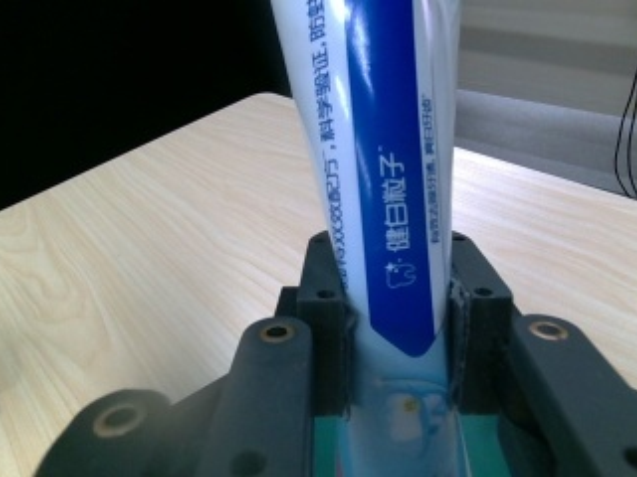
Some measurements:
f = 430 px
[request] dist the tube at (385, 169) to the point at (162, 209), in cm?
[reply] 39.2 centimetres
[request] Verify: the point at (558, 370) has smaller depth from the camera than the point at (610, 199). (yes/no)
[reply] yes
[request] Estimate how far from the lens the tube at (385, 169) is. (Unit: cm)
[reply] 7.5 centimetres
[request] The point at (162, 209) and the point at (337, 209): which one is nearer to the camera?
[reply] the point at (337, 209)
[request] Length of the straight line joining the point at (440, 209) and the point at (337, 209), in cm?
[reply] 1.9 centimetres
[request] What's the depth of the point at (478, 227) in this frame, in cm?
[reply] 32.6 centimetres
